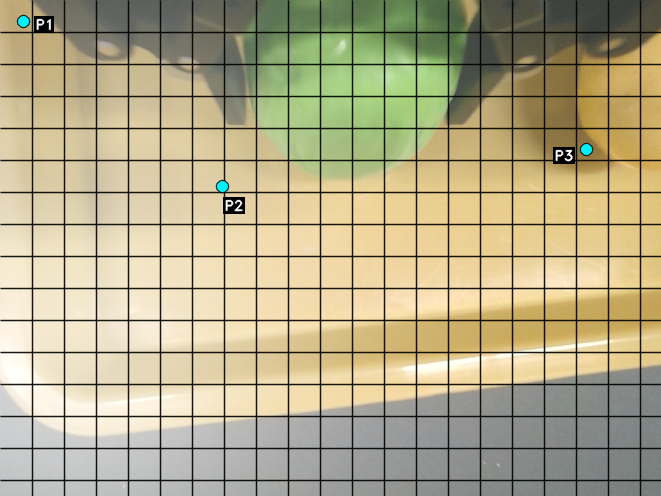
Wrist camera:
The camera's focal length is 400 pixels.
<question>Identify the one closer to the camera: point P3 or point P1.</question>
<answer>point P1</answer>
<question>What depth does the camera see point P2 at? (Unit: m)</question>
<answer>0.174 meters</answer>
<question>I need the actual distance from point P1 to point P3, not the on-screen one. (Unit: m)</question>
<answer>0.242 meters</answer>
